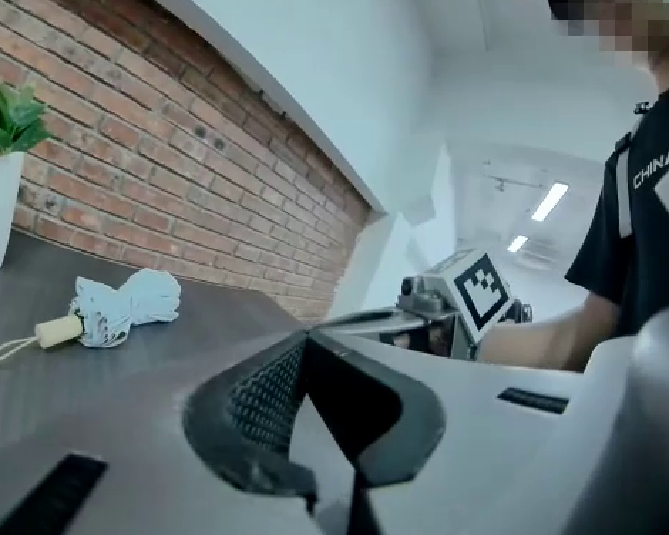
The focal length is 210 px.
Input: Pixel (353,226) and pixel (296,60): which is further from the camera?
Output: pixel (353,226)
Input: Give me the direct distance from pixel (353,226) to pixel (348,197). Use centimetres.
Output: about 22 centimeters
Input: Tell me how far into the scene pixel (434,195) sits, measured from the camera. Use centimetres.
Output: about 135 centimeters
